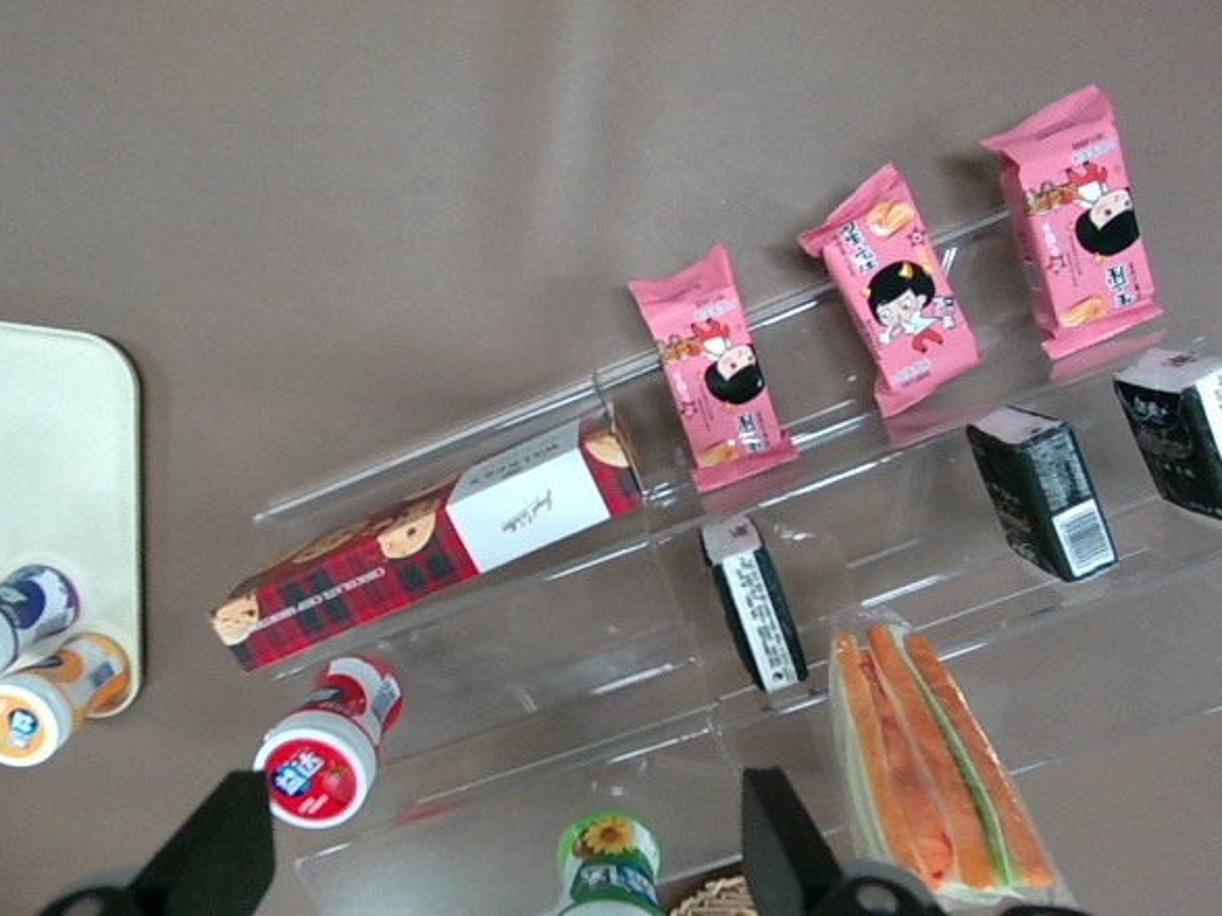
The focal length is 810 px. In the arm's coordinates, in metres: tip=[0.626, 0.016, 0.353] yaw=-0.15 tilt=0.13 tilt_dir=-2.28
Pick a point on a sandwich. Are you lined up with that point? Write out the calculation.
Sandwich: pixel (931, 760)
Going straight down, the gripper lands at: (581, 488)
Offset right in the image ≈ 0.141 m
Offset up in the image ≈ -0.088 m
Image right, in the arm's axes = (cos(yaw), sin(yaw)) = (cos(-0.15), sin(-0.15)) = (0.989, -0.149)
Image up, in the arm's axes = (-sin(yaw), cos(yaw)) = (0.149, 0.989)
Move = offset right · image right + offset up · image up = 0.141 · (0.989, -0.149) + (-0.088) · (0.149, 0.989) = (0.126, -0.108) m
Goal = tip + move = (0.626, 0.016) + (0.126, -0.108) = (0.752, -0.092) m
Distance to move = √(0.126² + (-0.108)²) = 0.166 m
Lined up (within 0.02 m)? 0.166 ≥ 0.02, so no
